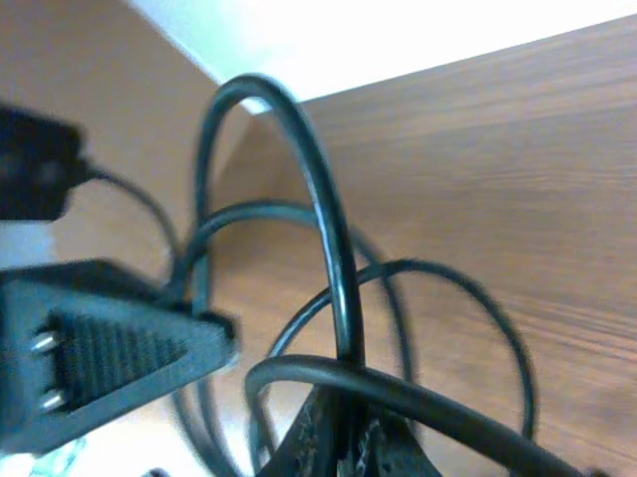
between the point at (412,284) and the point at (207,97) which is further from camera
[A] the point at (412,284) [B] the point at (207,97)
[B] the point at (207,97)

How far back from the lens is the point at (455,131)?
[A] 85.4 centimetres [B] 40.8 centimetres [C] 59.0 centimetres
[C] 59.0 centimetres

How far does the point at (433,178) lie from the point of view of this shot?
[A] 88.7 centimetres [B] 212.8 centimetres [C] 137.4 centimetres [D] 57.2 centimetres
[D] 57.2 centimetres

